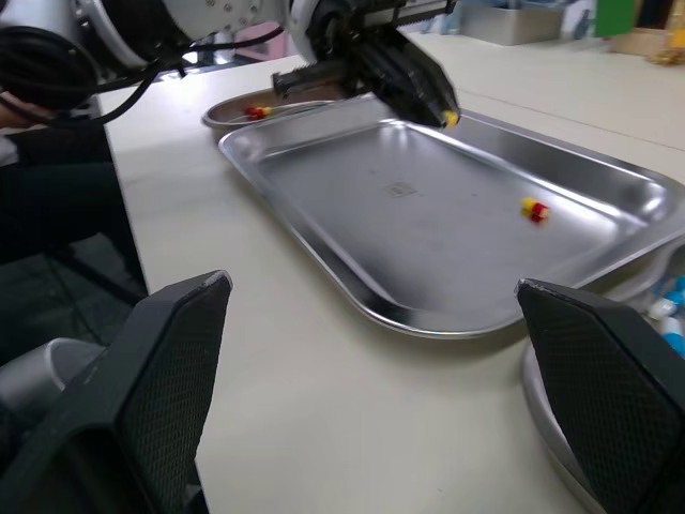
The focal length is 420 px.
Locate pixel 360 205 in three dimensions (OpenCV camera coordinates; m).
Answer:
(0.012, -0.039, 0.296)

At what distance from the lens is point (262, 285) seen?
234 mm

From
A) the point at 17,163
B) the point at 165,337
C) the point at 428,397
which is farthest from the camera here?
the point at 17,163

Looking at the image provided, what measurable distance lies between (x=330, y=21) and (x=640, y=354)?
8.97 inches

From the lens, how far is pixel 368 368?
0.18m

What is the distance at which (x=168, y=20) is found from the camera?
27.2 centimetres

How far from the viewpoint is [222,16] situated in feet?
0.90

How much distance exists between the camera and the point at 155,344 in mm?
64

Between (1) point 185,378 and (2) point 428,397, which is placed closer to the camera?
(1) point 185,378

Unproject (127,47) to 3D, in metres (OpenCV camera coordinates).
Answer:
(-0.146, -0.144, 0.280)

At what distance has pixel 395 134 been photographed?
40.6 centimetres

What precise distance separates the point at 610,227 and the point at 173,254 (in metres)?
0.27

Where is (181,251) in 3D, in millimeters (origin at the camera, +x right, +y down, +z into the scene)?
(-106, -6, 272)

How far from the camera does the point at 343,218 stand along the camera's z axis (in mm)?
283

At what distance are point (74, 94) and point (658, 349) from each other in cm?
34.4

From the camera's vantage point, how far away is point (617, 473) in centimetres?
6.7

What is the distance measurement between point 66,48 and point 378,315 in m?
0.27

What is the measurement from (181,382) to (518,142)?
31.5 centimetres

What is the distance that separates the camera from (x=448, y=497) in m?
0.14

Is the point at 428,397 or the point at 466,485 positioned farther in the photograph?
the point at 428,397

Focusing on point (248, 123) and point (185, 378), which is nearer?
point (185, 378)

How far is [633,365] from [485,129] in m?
0.32

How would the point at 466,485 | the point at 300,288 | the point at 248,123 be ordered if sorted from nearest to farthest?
the point at 466,485 → the point at 300,288 → the point at 248,123
